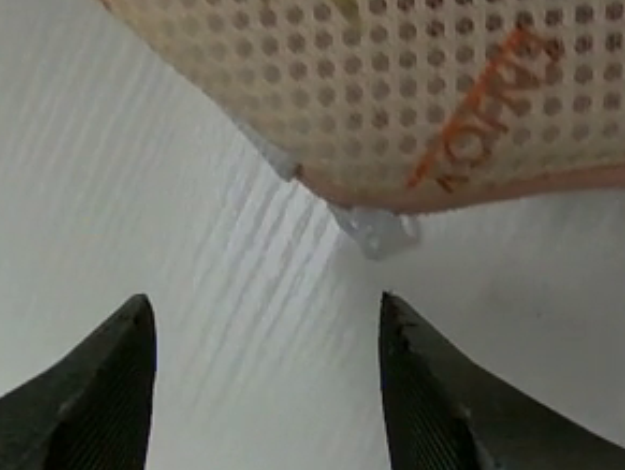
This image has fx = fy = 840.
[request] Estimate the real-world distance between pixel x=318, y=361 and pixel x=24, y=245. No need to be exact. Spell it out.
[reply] Eight centimetres
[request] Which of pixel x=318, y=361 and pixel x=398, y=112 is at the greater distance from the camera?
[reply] Pixel x=318, y=361
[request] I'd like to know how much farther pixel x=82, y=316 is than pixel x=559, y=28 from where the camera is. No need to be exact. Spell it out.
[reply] Eleven centimetres
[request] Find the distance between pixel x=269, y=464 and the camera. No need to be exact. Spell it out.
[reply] Twenty centimetres
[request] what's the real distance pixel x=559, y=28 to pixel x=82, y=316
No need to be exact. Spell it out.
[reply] Fifteen centimetres
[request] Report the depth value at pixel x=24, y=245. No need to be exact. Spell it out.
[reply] Twenty-two centimetres
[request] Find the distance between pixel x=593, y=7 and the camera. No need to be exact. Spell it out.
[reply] Ten centimetres
